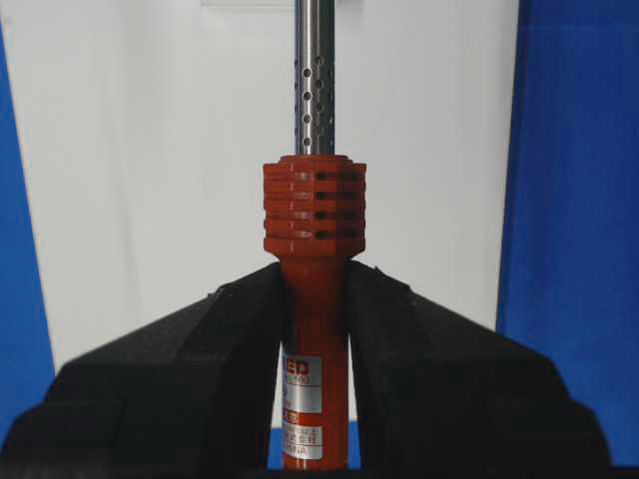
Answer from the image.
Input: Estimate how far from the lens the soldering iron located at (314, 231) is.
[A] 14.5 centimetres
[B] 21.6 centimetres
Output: [A] 14.5 centimetres
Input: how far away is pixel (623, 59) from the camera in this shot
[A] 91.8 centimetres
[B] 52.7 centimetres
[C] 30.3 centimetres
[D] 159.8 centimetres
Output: [C] 30.3 centimetres
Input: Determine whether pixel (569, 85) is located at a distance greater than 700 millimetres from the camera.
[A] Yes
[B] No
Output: [B] No
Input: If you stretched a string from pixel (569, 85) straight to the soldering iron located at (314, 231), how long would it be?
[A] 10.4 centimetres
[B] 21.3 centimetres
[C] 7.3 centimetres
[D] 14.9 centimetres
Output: [B] 21.3 centimetres
